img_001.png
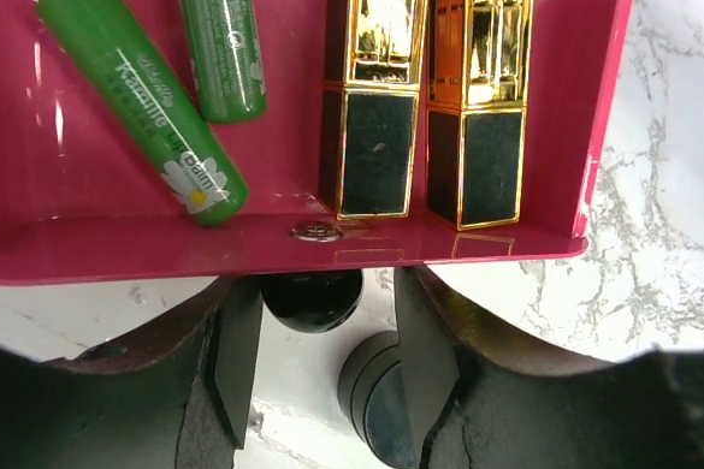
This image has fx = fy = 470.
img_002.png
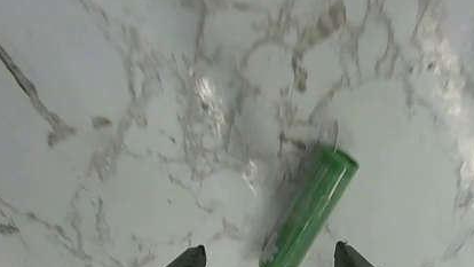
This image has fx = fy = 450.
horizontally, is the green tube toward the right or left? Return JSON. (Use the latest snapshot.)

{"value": "right"}

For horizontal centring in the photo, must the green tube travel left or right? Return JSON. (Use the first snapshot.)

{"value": "right"}

